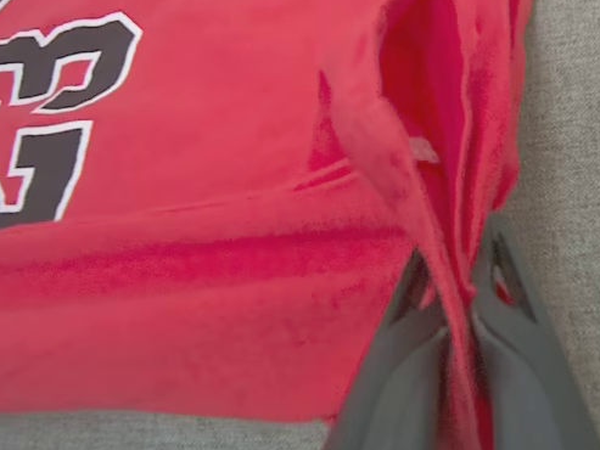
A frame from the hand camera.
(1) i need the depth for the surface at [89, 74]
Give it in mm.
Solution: Roughly 228 mm from the viewpoint.
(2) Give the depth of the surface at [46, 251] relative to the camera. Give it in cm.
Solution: About 19.2 cm from the camera.
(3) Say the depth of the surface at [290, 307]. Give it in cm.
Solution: Estimated at 15.2 cm.
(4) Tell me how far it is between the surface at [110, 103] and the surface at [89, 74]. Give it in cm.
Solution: Straight line: 2.0 cm.
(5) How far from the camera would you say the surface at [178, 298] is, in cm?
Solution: Somewhere near 16.9 cm.
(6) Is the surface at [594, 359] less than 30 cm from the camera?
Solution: yes
